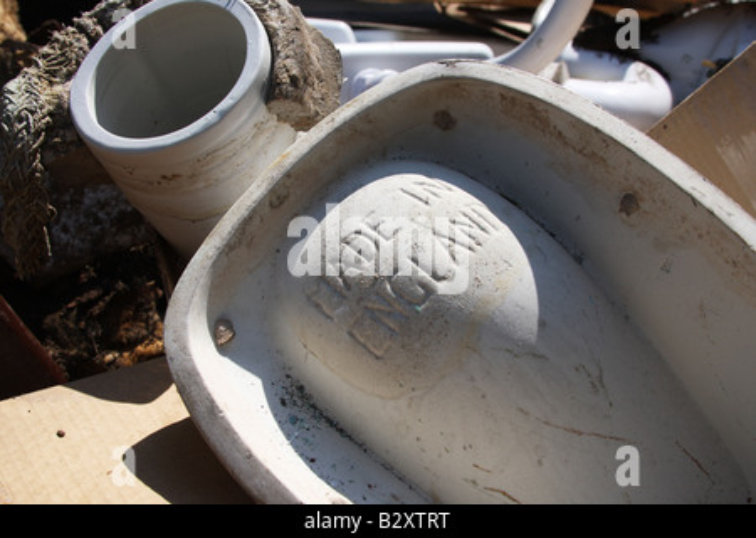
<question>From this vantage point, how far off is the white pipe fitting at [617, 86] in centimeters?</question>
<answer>It's 82.1 cm away.</answer>
